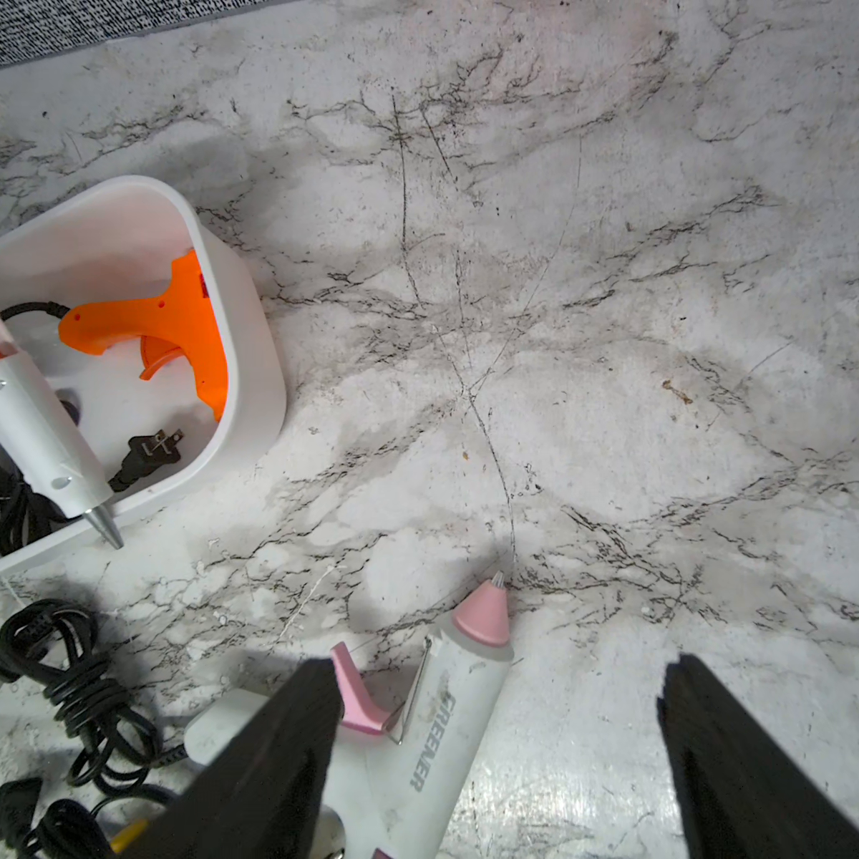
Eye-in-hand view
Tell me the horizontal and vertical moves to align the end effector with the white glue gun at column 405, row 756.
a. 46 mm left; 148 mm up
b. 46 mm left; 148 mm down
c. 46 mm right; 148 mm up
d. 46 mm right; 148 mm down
b. 46 mm left; 148 mm down
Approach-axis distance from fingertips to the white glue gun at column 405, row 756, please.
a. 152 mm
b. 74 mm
b. 74 mm
